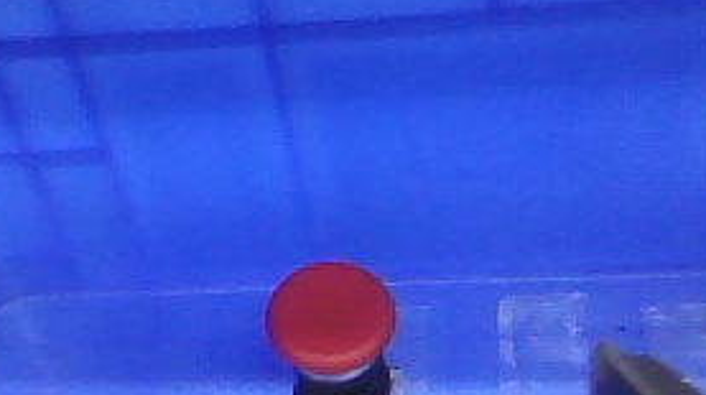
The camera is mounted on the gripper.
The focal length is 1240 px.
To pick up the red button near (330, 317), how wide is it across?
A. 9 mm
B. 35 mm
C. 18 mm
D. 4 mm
B. 35 mm
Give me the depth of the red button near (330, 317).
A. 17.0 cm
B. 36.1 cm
B. 36.1 cm
